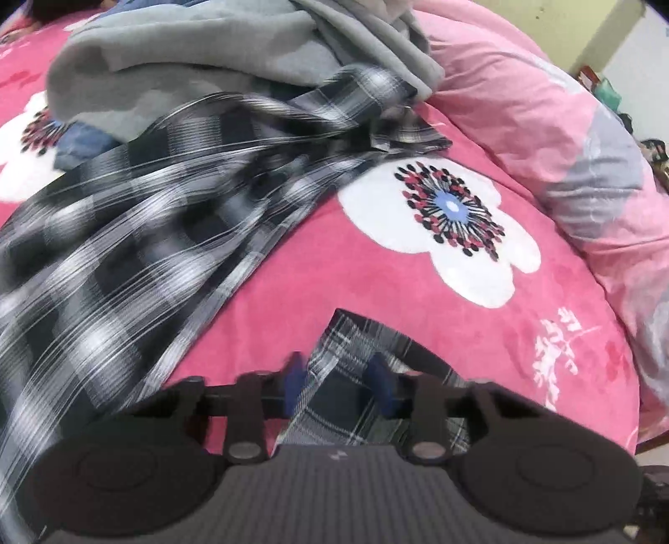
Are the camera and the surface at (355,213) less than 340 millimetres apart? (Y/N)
Y
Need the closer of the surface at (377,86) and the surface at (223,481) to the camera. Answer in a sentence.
The surface at (223,481) is nearer.
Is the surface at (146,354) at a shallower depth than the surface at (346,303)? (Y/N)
Y
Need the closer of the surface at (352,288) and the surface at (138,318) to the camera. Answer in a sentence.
The nearer one is the surface at (138,318).
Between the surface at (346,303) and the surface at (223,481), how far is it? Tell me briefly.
Roughly 159 millimetres in a straight line.
